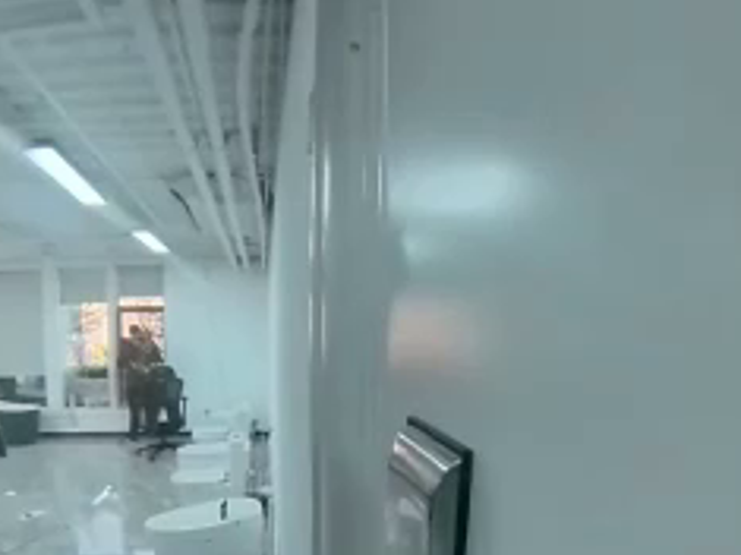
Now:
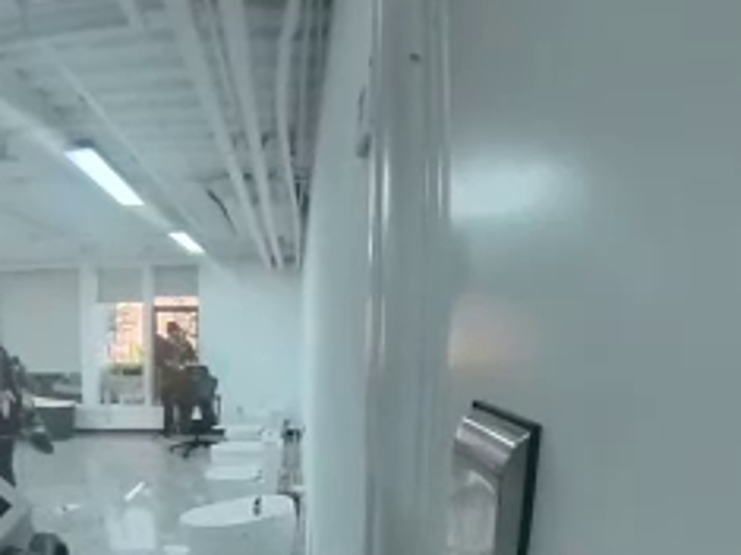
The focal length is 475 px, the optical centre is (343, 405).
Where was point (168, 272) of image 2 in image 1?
[132, 272]
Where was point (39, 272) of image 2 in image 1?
[1, 274]
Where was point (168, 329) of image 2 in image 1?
[133, 330]
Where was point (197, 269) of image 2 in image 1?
[162, 269]
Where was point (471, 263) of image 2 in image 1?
[408, 260]
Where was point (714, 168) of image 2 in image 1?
[662, 141]
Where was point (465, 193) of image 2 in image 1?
[402, 187]
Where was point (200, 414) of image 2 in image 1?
[166, 416]
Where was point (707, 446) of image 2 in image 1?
[655, 482]
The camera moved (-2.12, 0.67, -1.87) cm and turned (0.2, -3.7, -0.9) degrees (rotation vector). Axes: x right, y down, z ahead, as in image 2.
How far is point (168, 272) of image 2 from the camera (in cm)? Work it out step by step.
Same point in image 1: (132, 272)
Lens distortion: too large to triangulate
Depth by eye ~ 403.5 cm
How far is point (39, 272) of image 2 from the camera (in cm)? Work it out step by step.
Same point in image 1: (1, 274)
Lens distortion: too large to triangulate
Depth by eye ~ 379.5 cm
